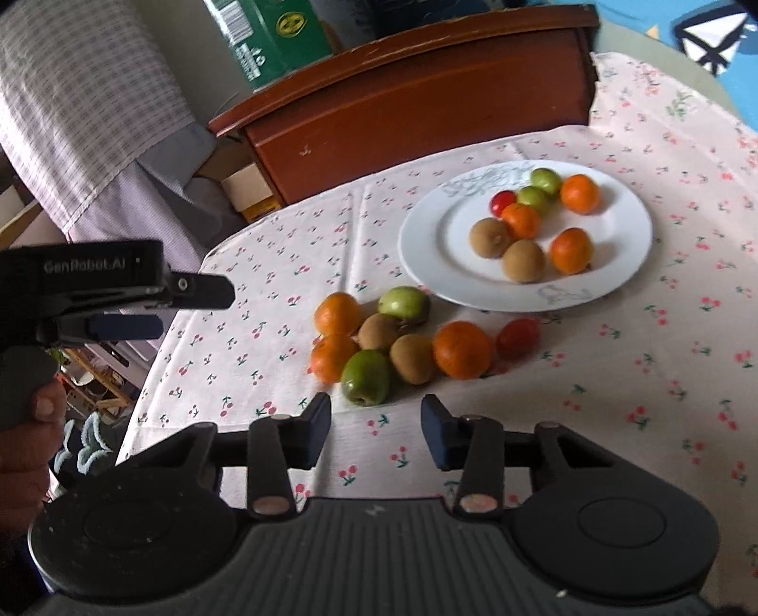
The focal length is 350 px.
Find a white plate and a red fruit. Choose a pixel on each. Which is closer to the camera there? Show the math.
White plate: at (426, 247), depth ≈ 27.4 cm
Red fruit: at (517, 338), depth ≈ 18.3 cm
Comparison: 18.3 < 27.4
Closer: red fruit
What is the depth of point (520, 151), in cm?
34.7
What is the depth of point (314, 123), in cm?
37.7
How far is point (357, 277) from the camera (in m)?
0.299
